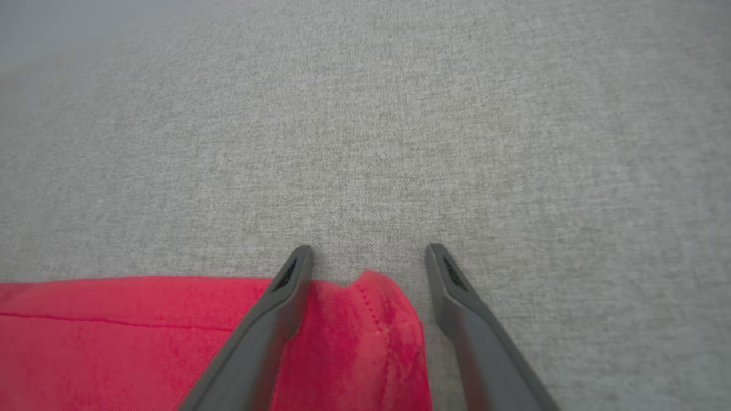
> Distance from camera: which is greater, the spot at pixel (201, 260) or the spot at pixel (389, 357)? Answer in a sentence.
Between the spot at pixel (201, 260) and the spot at pixel (389, 357), the one lying at greater depth is the spot at pixel (201, 260).
> I want the one farther from the camera, the spot at pixel (164, 253) or the spot at pixel (326, 324). Answer in a sentence.
As for the spot at pixel (164, 253) and the spot at pixel (326, 324), the farther away is the spot at pixel (164, 253).
> For this image, is the spot at pixel (313, 338) less than 8.2 inches away from the camera?
Yep.
> depth of the spot at pixel (228, 224)
Round it. Answer in a sentence.
From the lens, the spot at pixel (228, 224) is about 4 inches away.
